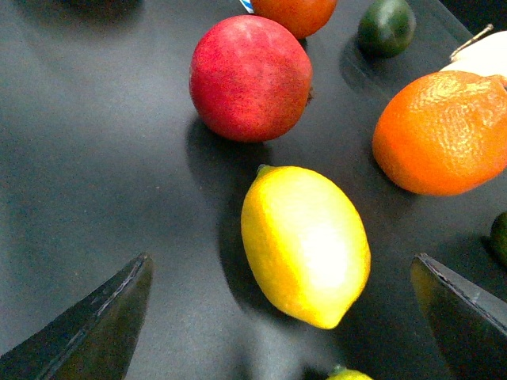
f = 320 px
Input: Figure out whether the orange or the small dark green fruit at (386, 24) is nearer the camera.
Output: The orange is closer to the camera.
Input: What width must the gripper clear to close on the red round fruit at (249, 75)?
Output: Approximately 71 mm.
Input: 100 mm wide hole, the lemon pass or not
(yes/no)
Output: yes
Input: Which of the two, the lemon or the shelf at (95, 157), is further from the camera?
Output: That's the shelf.
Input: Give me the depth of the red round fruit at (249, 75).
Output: It's 166 mm away.
